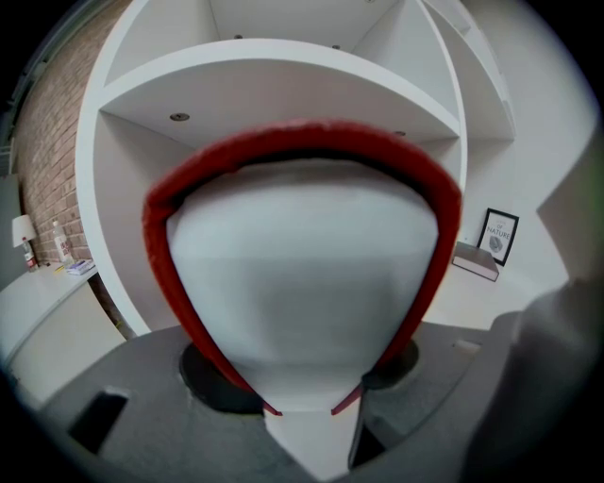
(1) Please report the distance between the lens and the point at <321, 118>. I need it in inches.
Solution: 11.5 inches
(2) How far away from the viewer does the point at <287, 108> sit in inches?
Solution: 10.6 inches
(3) Q: distance between the point at <392, 128> and the point at <314, 113> in inches?
Solution: 10.1 inches
(4) What's the camera's distance to the point at <314, 113> in inches?
Solution: 11.2 inches
(5) The point at <217, 125> and the point at <392, 128>: how much farther off is the second one in inches?
Solution: 3.4 inches
